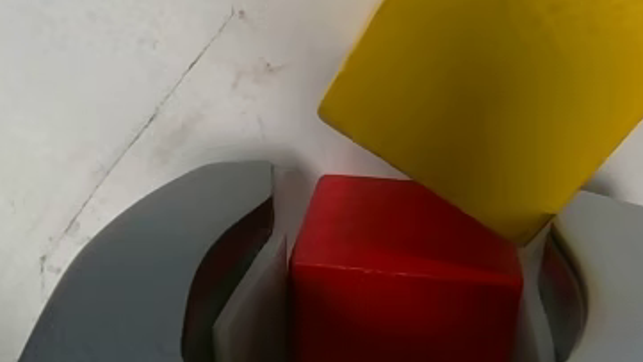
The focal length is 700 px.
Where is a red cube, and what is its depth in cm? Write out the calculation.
Pixel: (403, 287)
Endpoints: (291, 307), (517, 307)
Size in pixels = 517 - 291 = 226 px
True size ≈ 3.5 cm
Distance from the camera = focal length · true size / size in pixels = 700 · 3.5 / 226 = 10.8 cm
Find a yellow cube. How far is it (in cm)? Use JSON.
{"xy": [513, 52], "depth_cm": 9.7}
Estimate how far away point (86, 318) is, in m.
0.086
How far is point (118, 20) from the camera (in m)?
0.142
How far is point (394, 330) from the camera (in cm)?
11.2
